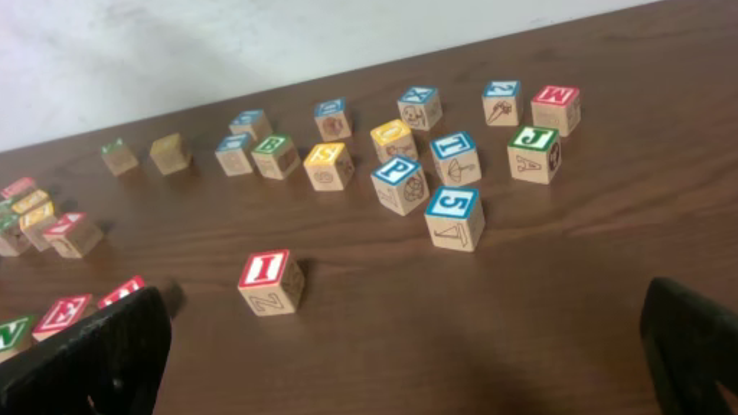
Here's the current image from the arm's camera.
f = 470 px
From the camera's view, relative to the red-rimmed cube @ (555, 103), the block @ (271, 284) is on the left.
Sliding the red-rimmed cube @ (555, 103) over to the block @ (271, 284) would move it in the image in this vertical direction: down.
